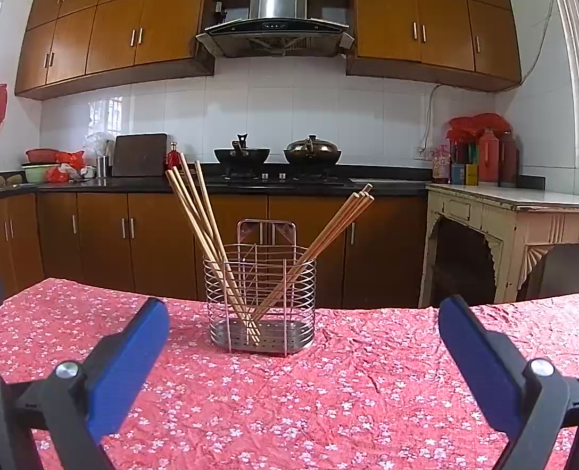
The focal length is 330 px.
Report the depth value at pixel [442, 27]. 1.46m
Tell me how far into the scene pixel [263, 139] sits, measured from the camera. 2.01m
Estimate the true distance between pixel [146, 143] and pixel [43, 286]. 1.69m
In this picture, how far from the camera is pixel [335, 295]? 1.62m
Depth estimate for pixel [43, 286], please. 0.53m
what's the real distance pixel [263, 139] to pixel [402, 92] 0.96m
How far does pixel [67, 199] lie from the point of view of this shot? 1.57m
